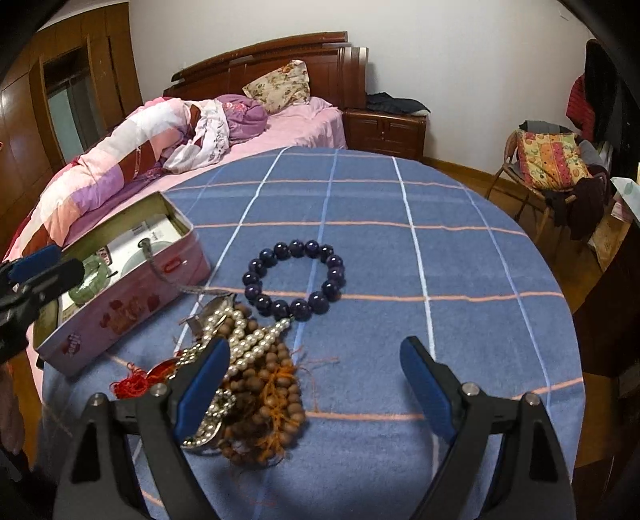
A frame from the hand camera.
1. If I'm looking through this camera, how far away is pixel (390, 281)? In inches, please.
7.5
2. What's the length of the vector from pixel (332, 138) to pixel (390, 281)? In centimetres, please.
129.4
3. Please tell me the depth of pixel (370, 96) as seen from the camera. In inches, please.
54.5
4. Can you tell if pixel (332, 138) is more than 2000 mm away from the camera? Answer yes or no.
no
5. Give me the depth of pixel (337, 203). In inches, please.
10.6
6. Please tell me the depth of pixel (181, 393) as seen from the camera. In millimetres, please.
68
